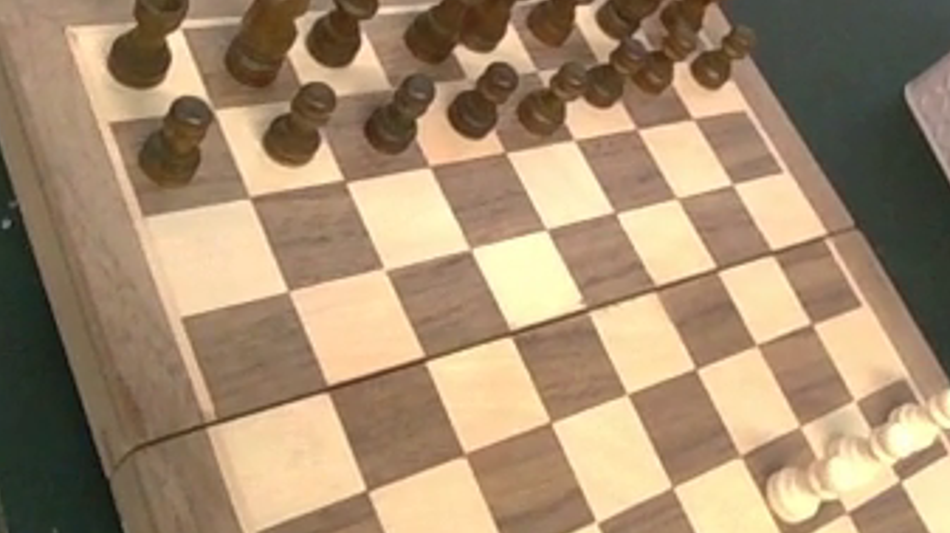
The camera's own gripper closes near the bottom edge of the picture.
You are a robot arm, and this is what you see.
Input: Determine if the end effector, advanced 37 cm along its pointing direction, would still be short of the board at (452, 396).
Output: nope
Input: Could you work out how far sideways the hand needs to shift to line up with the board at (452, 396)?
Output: left 19 mm
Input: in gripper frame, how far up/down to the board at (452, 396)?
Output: down 121 mm
